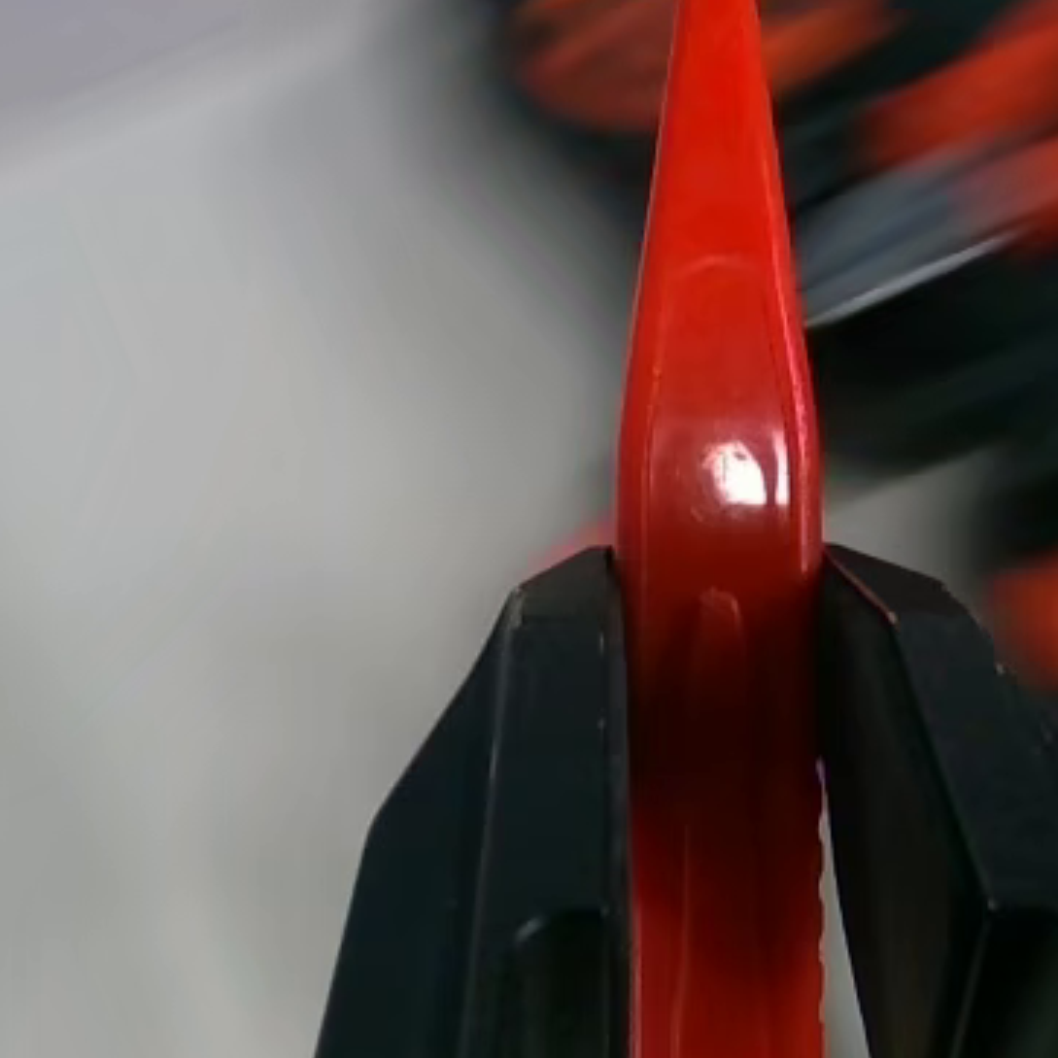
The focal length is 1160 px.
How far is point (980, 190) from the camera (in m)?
0.182
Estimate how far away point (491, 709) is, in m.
0.071
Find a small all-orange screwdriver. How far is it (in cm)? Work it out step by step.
Pixel: (715, 698)
Opposite edges: (616, 499), (820, 499)
Apparent size = 820 − 616 = 204 px
Real size ≈ 1.6 cm
Depth = focal length × real size / apparent size = 1160 × 1.6 / 204 = 9.1 cm
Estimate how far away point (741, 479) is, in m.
0.090
